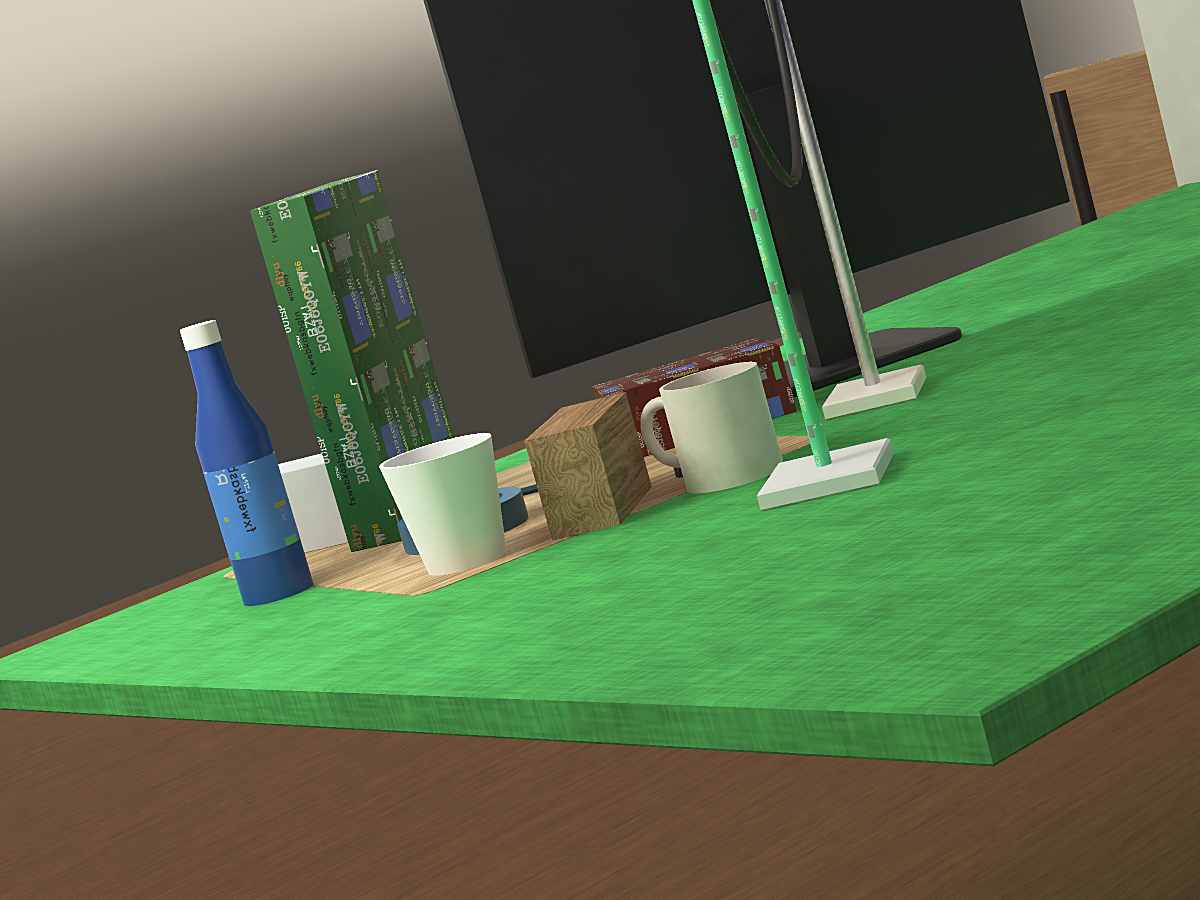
### Give the depth of the block seen at (588, 466) relative to the camera. Reply in plain English.
The distance between the lens and the block seen at (588, 466) is 2.01 m.

### Give the depth of the bottle seen at (243, 478) relative to the camera. Reply in plain English.
The distance between the lens and the bottle seen at (243, 478) is 2.08 m.

### Give the depth of the monitor seen at (659, 179) relative to the camera. Reply in plain English.
The distance between the lens and the monitor seen at (659, 179) is 2.43 m.

### Give the depth of the cup seen at (450, 502) relative to the camera. Reply in plain English.
The distance between the lens and the cup seen at (450, 502) is 1.99 m.

### Give the depth of the surface at (391, 530) relative to the camera. Reply in plain English.
The distance between the lens and the surface at (391, 530) is 2.21 m.

### Give the depth of the surface at (389, 415) relative to the camera. Reply in plain English.
The distance between the lens and the surface at (389, 415) is 2.25 m.

### What distance is the surface at (115, 629) from the camera at? Reply in plain English.
In camera coordinates, the surface at (115, 629) has a depth of 2.18 m.

